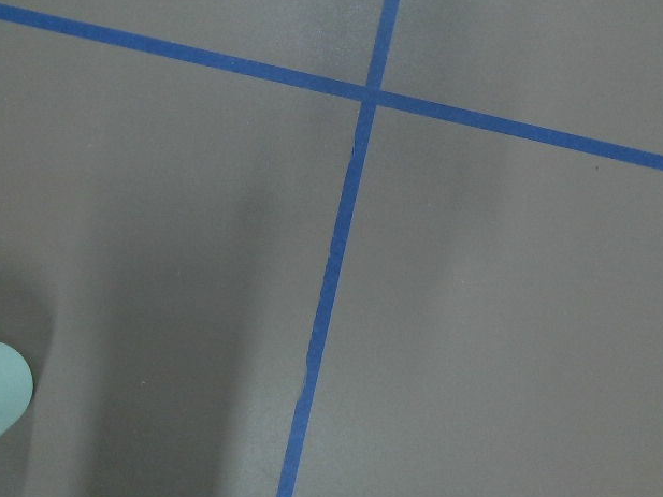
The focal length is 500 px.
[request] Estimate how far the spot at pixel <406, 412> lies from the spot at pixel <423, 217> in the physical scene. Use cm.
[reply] 13.0 cm.
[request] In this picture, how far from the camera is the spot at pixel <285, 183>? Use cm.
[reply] 32.5 cm.
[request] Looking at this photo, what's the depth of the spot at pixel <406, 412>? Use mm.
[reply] 329 mm.
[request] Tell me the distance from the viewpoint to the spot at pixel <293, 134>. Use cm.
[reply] 32.6 cm.
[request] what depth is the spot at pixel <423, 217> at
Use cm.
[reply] 33.0 cm.
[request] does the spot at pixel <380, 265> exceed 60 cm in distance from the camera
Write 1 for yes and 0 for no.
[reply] 0
